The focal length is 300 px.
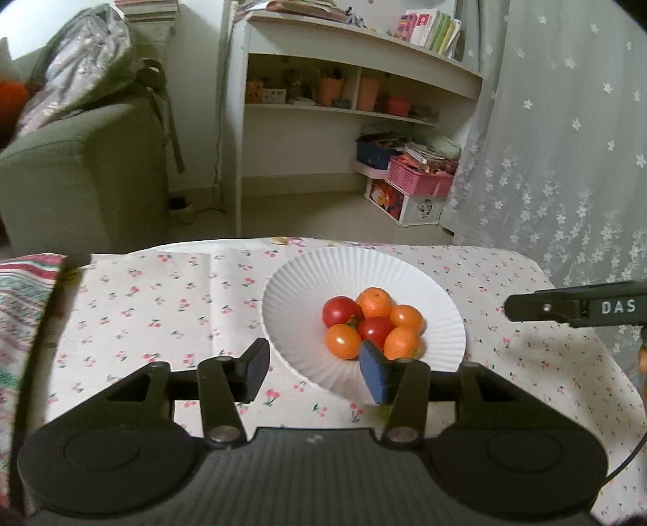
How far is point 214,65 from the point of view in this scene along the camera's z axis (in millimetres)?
868

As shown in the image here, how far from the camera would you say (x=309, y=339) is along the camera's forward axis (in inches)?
11.23

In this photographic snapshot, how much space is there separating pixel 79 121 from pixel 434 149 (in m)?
1.296

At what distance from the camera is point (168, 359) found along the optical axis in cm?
26.4

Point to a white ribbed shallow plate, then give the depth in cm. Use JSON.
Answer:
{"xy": [307, 283], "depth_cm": 33.3}

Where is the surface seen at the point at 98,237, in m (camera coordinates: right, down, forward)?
(-0.296, -0.054, 0.335)

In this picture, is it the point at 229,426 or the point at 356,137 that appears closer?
the point at 229,426

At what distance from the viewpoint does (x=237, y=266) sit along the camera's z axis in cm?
37.9

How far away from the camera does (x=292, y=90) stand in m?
1.001

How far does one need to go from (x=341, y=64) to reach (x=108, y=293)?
118.9 cm

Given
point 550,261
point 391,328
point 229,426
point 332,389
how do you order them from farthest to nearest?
1. point 550,261
2. point 391,328
3. point 332,389
4. point 229,426

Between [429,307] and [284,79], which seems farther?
[284,79]

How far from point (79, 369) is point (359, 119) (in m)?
1.409

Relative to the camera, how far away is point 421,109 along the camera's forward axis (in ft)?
3.856

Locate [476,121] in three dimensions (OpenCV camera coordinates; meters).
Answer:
(0.617, -0.588, 0.915)

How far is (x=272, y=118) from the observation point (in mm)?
1127

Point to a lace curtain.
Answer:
(566, 142)

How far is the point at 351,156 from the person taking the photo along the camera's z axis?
4.554 feet

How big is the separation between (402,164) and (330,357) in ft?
3.559
